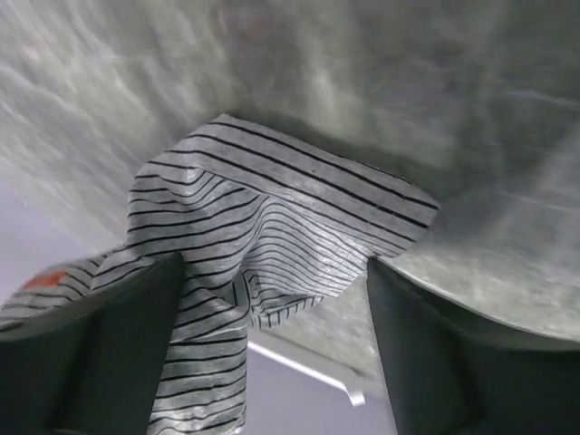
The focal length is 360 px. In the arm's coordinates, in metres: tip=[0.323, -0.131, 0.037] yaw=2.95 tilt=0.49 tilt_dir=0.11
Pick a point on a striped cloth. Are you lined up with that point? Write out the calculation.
Striped cloth: pixel (275, 221)
Where the gripper would land: (285, 243)
Error right in the picture ≈ -0.005 m
Error up in the picture ≈ 0.012 m
Picture right, in the arm's axes = (cos(yaw), sin(yaw)) = (cos(2.95), sin(2.95)) = (-0.982, 0.190)
Picture up, in the arm's axes = (-sin(yaw), cos(yaw)) = (-0.190, -0.982)
Move = error right × picture right + error up × picture up = -0.005 × (-0.982, 0.190) + 0.012 × (-0.190, -0.982) = (0.003, -0.013) m
Target = tip + move = (0.323, -0.131) + (0.003, -0.013) = (0.326, -0.144) m
Length of the move = √(0.003² + (-0.013)²) = 0.013 m
Lined up (within 0.02 m)? 0.013 < 0.02, so yes
